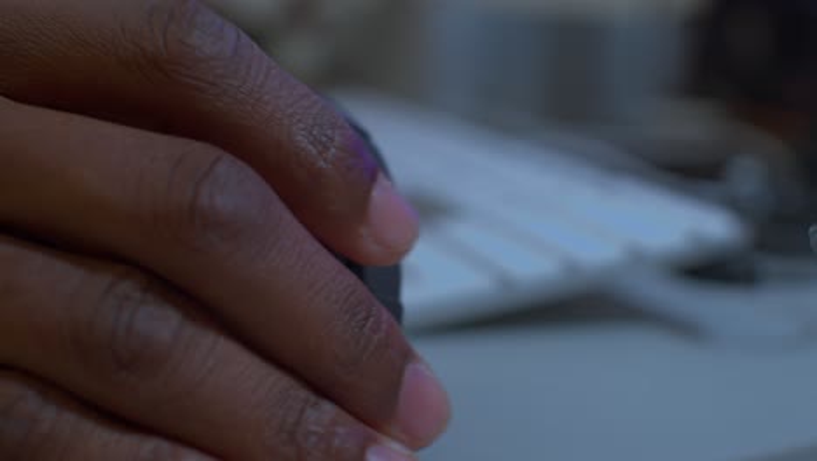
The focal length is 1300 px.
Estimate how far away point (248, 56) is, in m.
0.21
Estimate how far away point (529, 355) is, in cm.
32.1
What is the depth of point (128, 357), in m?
0.20
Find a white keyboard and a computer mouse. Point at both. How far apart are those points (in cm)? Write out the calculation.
White keyboard: pixel (524, 217), depth: about 37.6 cm
Computer mouse: pixel (377, 275), depth: about 23.2 cm
Difference in the image plane: about 4.1 cm
Depth difference = 37.6 - 23.2 = 14.4 cm
Distance = sqrt(difference in the image plane^2 + depth difference^2) = sqrt(4.1^2 + 14.4^2) = 15.0 cm
